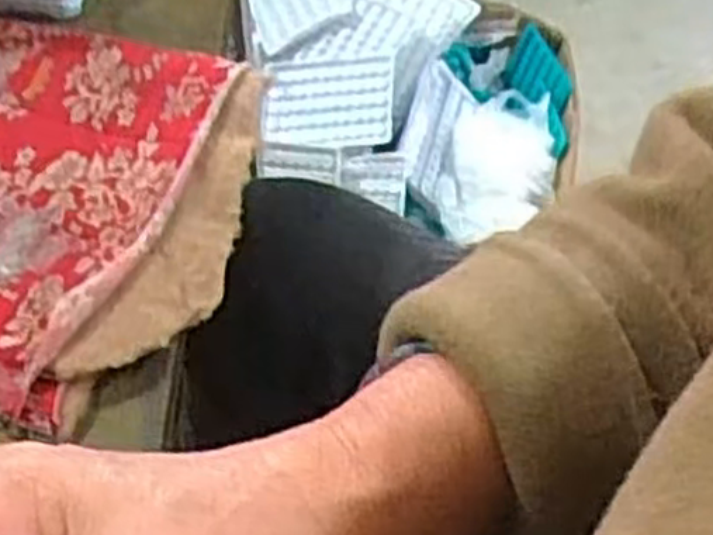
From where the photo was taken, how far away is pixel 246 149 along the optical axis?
438mm

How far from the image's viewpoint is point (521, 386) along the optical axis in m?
0.26

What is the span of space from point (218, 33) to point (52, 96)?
0.295ft

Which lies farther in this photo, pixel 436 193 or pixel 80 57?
pixel 436 193

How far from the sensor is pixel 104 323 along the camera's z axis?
0.40m

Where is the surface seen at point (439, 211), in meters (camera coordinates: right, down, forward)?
(0.074, -0.050, 0.969)

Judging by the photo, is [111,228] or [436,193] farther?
[436,193]

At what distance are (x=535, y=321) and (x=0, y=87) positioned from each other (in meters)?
0.29

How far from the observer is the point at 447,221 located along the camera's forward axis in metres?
0.96

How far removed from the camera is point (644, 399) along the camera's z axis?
26.8cm

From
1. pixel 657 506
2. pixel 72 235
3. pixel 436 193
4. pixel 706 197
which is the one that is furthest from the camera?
pixel 436 193

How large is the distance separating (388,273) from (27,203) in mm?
177

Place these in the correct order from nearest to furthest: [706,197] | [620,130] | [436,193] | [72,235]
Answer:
[706,197]
[72,235]
[436,193]
[620,130]

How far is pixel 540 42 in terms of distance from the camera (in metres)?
1.03

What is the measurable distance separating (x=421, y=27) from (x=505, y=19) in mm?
100

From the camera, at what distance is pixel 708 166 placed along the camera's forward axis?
29.4 cm

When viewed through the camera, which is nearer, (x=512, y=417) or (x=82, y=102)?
(x=512, y=417)

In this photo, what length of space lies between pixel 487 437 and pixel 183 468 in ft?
0.23

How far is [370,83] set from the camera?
990 mm

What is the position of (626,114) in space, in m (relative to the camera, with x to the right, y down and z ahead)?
(0.342, -0.194, 1.361)

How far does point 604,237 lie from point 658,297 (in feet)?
0.07

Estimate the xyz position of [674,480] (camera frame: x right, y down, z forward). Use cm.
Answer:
(6.8, 4.6, 23.0)

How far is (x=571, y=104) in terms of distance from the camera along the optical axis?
1004 millimetres
